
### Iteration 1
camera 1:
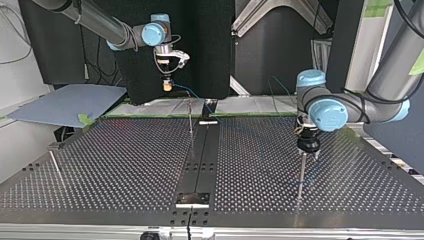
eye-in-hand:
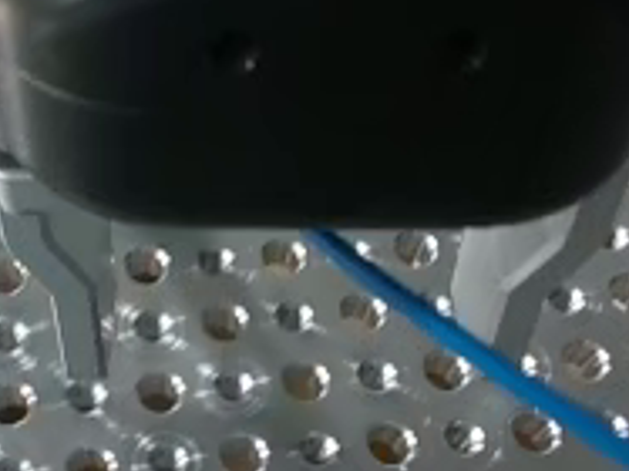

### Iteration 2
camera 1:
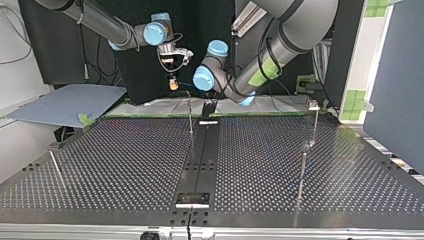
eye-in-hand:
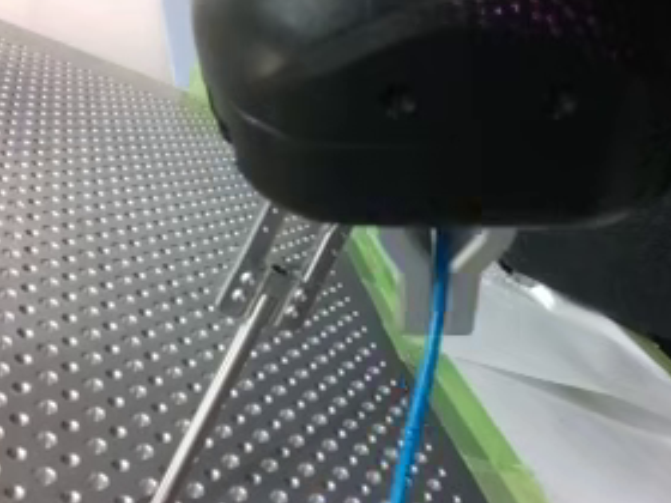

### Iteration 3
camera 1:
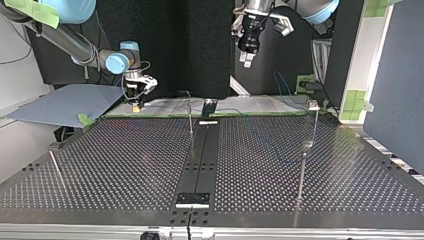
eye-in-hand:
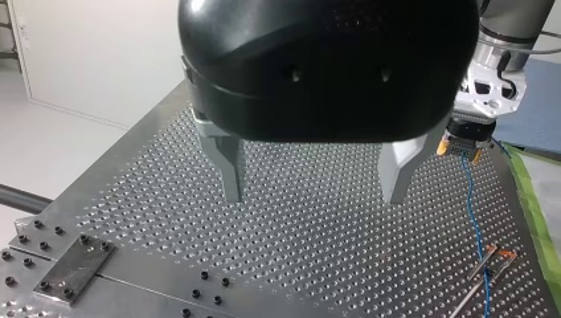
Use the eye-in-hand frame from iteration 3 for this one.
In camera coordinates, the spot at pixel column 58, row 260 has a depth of 0.517 metres.
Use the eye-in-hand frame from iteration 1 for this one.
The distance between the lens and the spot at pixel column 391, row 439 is 0.195 metres.
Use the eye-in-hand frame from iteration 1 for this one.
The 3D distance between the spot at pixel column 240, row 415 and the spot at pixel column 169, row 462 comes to 0.016 metres.
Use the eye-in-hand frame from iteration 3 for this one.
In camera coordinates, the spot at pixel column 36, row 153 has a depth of 1.717 metres.
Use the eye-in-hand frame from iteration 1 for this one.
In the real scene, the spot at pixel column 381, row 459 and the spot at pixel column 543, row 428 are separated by 0.032 metres, point to point.
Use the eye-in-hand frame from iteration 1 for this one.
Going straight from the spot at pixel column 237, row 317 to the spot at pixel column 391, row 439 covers 0.038 metres.
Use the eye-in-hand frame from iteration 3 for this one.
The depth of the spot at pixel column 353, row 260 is 0.626 metres.
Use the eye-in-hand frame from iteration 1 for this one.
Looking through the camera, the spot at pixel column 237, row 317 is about 0.203 metres away.
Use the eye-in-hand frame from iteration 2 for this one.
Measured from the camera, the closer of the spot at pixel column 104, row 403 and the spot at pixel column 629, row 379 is the spot at pixel column 104, row 403.
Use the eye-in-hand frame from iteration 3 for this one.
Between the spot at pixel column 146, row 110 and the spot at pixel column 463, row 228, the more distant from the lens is the spot at pixel column 146, row 110.
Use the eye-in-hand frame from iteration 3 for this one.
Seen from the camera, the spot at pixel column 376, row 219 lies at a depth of 0.714 metres.
